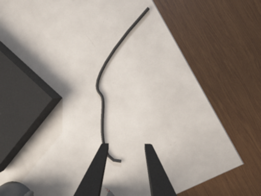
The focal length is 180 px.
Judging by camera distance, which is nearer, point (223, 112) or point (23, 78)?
point (23, 78)

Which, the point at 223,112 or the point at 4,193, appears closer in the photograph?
the point at 4,193

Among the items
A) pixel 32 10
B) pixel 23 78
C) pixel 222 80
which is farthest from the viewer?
pixel 222 80

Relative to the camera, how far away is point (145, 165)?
0.29m

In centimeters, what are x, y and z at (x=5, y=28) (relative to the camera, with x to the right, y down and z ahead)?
(-22.4, -12.4, 31.5)

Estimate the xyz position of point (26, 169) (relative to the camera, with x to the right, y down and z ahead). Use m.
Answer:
(-0.190, 0.130, 0.321)

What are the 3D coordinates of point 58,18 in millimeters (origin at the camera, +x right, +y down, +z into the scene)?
(-123, -136, 301)

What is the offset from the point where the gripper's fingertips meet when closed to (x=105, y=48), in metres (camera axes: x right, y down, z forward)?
(-0.038, -0.120, 0.154)

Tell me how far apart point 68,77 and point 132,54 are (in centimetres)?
11.7

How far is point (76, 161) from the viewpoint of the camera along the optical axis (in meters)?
0.31

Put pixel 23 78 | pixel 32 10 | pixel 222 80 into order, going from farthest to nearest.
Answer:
pixel 222 80 → pixel 32 10 → pixel 23 78

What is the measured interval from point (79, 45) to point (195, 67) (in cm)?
75.0

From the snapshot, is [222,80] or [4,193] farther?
[222,80]

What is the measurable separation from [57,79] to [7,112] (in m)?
0.09

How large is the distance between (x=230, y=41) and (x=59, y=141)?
925mm

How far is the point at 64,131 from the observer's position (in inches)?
12.16

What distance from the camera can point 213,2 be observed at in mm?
887

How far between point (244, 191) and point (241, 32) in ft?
2.65

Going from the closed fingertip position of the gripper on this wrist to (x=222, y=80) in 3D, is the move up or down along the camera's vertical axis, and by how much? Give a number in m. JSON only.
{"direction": "up", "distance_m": 0.127}

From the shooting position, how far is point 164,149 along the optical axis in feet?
0.94

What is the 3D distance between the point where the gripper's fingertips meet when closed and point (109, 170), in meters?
0.19

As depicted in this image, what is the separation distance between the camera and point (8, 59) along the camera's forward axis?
0.928 ft

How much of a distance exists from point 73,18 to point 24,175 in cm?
29.3

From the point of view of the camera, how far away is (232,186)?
91.2cm

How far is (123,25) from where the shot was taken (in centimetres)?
28.8

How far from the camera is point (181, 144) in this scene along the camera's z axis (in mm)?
284

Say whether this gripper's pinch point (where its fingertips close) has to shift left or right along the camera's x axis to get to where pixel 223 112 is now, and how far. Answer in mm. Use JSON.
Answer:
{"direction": "right", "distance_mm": 482}
